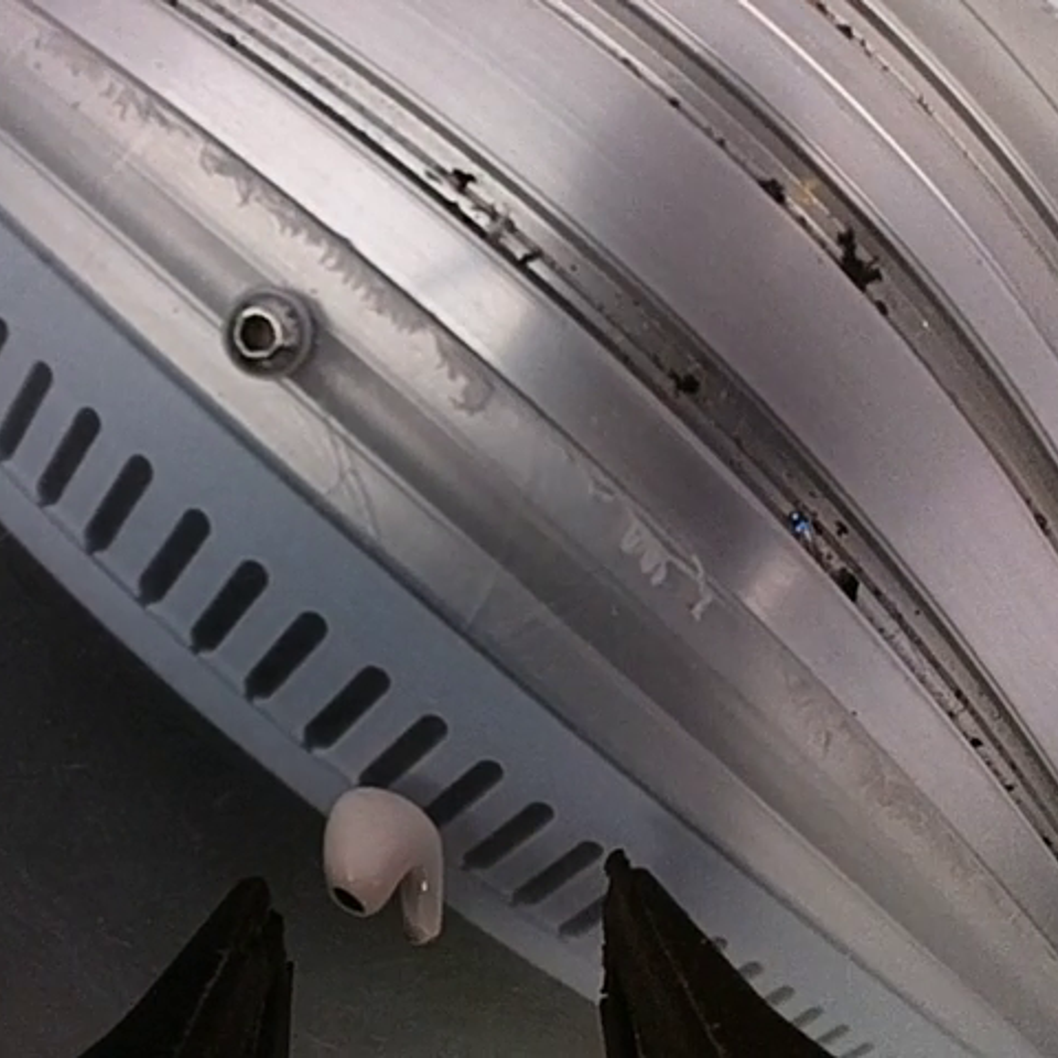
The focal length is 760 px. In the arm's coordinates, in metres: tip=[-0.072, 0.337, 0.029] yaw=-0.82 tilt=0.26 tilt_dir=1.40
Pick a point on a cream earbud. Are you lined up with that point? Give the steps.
Cream earbud: pixel (382, 847)
Spot straight below the gripper: (459, 839)
Error right in the picture ≈ -0.010 m
Error up in the picture ≈ 0.005 m
Picture right, in the arm's axes = (cos(yaw), sin(yaw)) = (cos(-0.82), sin(-0.82)) = (0.682, -0.731)
Picture up, in the arm's axes = (-sin(yaw), cos(yaw)) = (0.731, 0.682)
Move = error right · picture right + error up · picture up = -0.010 · (0.682, -0.731) + 0.005 · (0.731, 0.682) = (-0.003, 0.011) m
Goal = tip + move = (-0.072, 0.337) + (-0.003, 0.011) = (-0.075, 0.348) m
Distance to move = √((-0.003)² + 0.011²) = 0.011 m
Lined up (within 0.02 m)? 0.011 < 0.02, so yes
